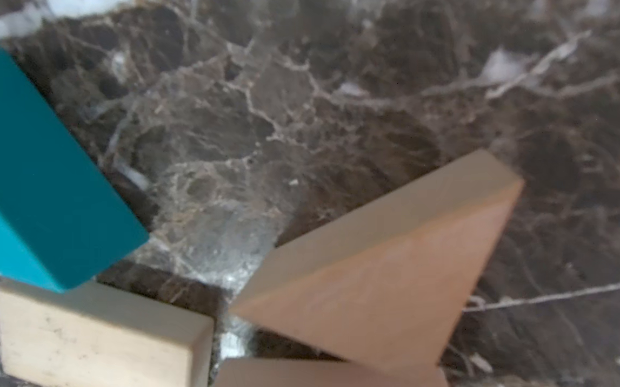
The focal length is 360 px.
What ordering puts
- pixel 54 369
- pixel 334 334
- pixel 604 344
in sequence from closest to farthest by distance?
pixel 334 334, pixel 604 344, pixel 54 369

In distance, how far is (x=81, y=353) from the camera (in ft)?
0.342

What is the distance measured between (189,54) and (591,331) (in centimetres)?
11.9

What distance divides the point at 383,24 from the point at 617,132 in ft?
0.179

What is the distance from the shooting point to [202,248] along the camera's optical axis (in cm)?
10.5

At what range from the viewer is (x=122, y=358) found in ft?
0.333

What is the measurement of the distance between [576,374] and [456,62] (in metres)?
0.082

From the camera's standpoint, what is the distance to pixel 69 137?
0.328ft

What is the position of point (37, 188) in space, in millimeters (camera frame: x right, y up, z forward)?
(-61, 1, 85)

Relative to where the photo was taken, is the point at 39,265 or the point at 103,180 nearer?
the point at 39,265

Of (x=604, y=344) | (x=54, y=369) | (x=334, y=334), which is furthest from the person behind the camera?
(x=54, y=369)

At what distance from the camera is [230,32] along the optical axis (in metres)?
0.087

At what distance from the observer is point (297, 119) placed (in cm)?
8.9

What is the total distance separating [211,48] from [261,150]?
0.025m

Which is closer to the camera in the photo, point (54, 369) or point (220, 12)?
point (220, 12)

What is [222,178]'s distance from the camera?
9.8 centimetres

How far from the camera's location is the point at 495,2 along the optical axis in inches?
2.93

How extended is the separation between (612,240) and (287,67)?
84mm

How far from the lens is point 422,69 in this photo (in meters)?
0.080

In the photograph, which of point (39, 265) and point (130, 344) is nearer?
point (39, 265)

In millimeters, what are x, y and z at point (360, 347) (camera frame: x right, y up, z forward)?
(10, -27, 67)

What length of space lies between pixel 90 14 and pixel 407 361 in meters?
0.104

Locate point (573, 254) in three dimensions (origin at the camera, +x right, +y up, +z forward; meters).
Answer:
(0.063, -0.014, 0.083)
